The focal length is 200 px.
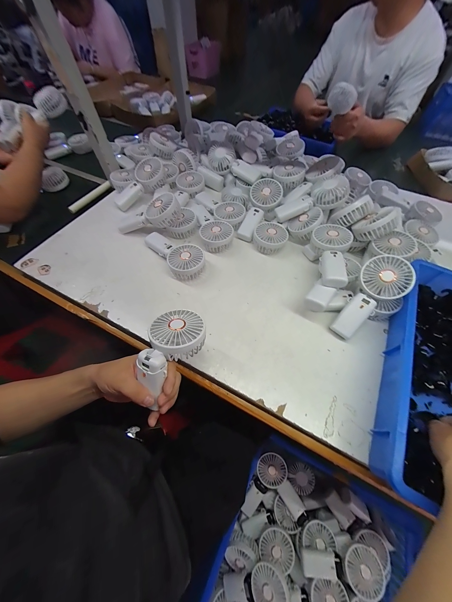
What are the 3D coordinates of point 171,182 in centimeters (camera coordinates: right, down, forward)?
(-18.0, -39.4, 68.0)

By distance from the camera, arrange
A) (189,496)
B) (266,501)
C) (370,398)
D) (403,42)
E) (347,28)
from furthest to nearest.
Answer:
(347,28), (403,42), (266,501), (189,496), (370,398)

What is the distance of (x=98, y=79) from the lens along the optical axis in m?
1.439

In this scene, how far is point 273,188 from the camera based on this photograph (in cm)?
58.0

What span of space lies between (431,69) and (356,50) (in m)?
0.329

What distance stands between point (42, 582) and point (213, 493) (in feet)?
1.007

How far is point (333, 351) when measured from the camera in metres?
0.416

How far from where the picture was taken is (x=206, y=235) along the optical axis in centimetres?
52.7

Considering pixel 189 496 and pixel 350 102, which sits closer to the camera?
pixel 189 496

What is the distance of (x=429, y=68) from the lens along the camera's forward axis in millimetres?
826

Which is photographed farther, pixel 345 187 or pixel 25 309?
pixel 25 309

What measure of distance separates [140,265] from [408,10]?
1413 mm

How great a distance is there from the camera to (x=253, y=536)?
575mm

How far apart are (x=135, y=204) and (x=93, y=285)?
0.987 feet

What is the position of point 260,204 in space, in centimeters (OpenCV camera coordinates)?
(9.7, -26.9, 56.9)

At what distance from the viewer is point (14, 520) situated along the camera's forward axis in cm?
22.2

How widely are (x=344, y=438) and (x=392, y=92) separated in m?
1.390

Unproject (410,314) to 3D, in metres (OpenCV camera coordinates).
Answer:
(0.335, 0.025, 0.372)

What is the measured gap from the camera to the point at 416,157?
2.794ft

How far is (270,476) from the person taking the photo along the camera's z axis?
0.615 m

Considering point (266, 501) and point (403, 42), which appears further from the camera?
point (403, 42)

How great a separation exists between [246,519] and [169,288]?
714 millimetres

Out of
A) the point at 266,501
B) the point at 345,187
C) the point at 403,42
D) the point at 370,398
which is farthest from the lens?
the point at 403,42
